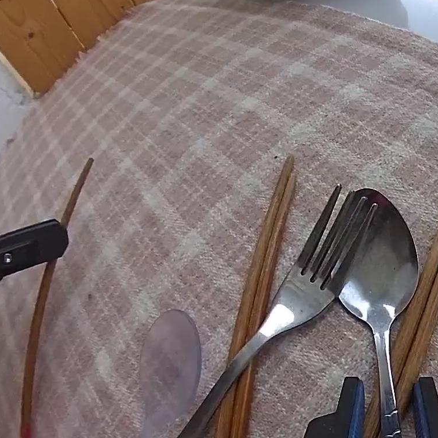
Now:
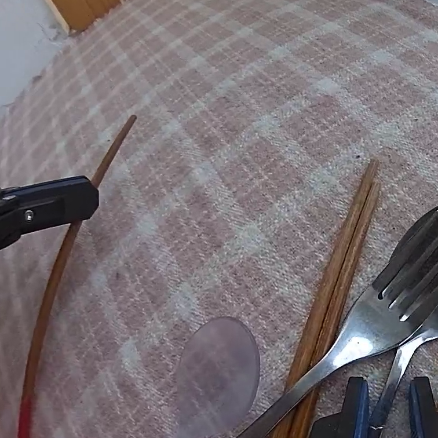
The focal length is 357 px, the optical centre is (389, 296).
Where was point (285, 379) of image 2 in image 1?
[227, 359]
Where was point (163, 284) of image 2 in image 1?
[126, 296]
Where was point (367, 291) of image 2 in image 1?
[291, 271]
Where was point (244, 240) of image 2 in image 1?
[186, 246]
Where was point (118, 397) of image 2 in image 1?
[97, 403]
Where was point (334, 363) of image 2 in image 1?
[264, 337]
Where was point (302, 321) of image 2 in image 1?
[237, 306]
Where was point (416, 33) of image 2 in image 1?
[327, 41]
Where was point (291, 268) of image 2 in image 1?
[225, 262]
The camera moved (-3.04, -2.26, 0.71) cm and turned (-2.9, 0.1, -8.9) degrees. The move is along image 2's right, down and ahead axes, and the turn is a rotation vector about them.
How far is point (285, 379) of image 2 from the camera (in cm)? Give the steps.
Match in image 1: (227, 359)
Lens distortion: too large to triangulate
Depth ≈ 12.7 cm
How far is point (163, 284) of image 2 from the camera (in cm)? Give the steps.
Match in image 1: (126, 296)
Lens distortion: too large to triangulate
Depth ≈ 13.6 cm
